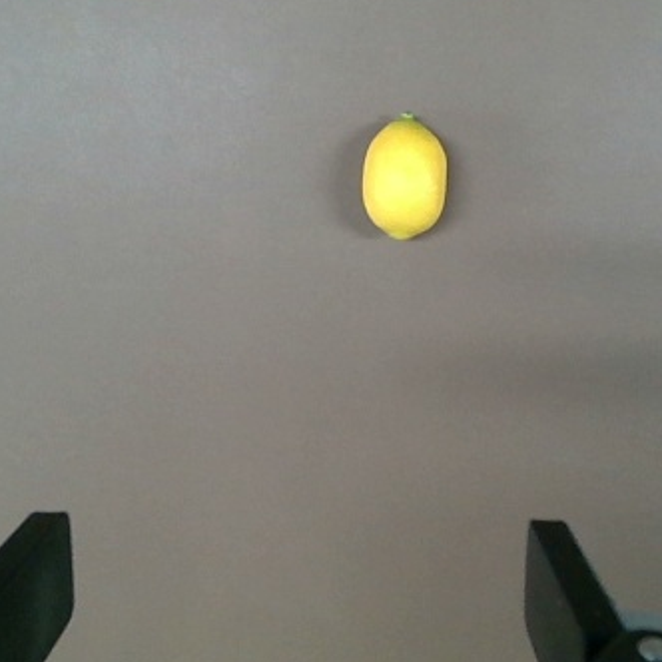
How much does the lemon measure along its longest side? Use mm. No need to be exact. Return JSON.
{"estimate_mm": 92}
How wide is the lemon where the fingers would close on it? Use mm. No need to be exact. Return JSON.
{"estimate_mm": 59}
